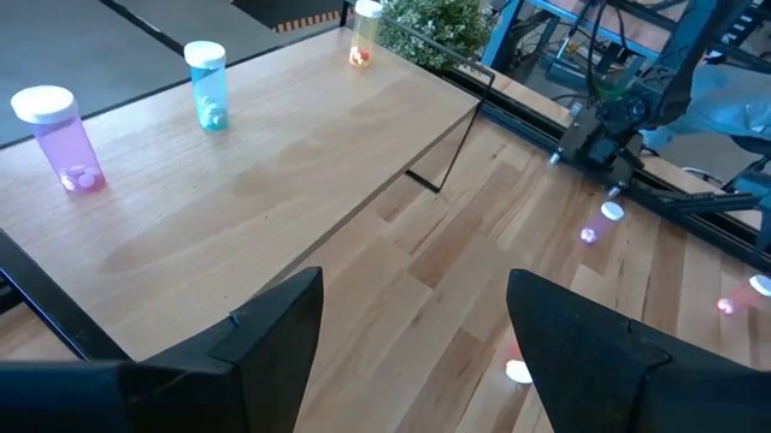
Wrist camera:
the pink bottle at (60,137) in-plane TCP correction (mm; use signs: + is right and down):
-195, -25
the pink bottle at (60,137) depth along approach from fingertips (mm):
122
